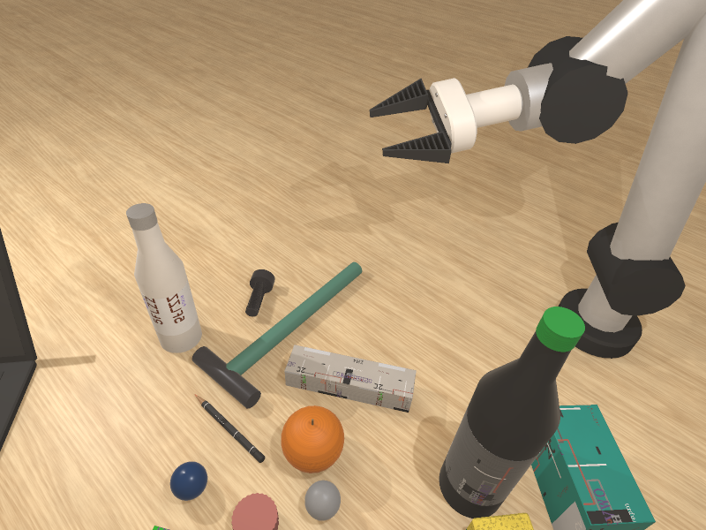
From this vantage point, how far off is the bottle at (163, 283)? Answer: Around 56.5 centimetres.
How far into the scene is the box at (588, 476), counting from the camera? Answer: Around 47.5 centimetres.
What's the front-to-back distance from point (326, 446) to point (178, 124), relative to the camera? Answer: Around 65.8 centimetres.
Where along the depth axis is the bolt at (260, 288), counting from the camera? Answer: Around 72.2 centimetres.
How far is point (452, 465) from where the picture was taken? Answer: Around 49.1 centimetres.
